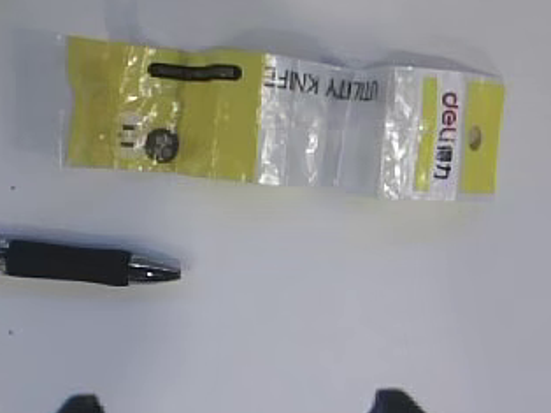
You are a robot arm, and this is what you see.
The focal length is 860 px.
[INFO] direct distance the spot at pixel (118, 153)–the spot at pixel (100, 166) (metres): 0.008
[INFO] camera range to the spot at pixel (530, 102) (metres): 0.273
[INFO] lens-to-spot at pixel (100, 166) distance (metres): 0.260
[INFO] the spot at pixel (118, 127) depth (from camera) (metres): 0.264
